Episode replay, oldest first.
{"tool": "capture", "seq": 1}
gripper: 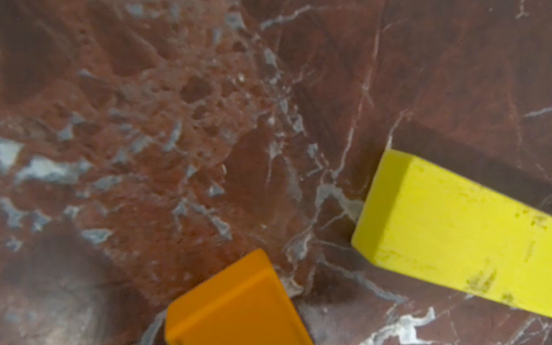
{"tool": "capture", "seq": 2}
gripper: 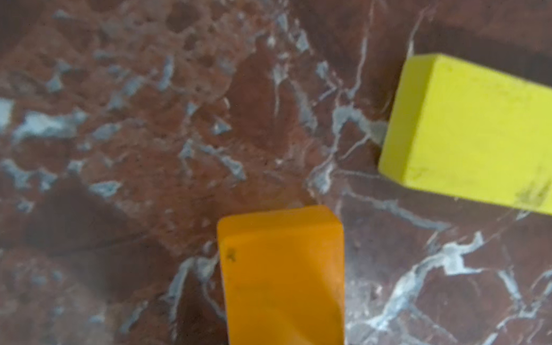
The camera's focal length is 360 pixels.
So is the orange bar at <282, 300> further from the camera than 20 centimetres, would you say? No
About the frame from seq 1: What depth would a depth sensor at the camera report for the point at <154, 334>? About 9.7 centimetres
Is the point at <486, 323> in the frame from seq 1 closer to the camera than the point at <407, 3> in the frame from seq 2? No
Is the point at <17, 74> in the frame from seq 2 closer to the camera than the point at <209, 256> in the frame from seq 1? Yes
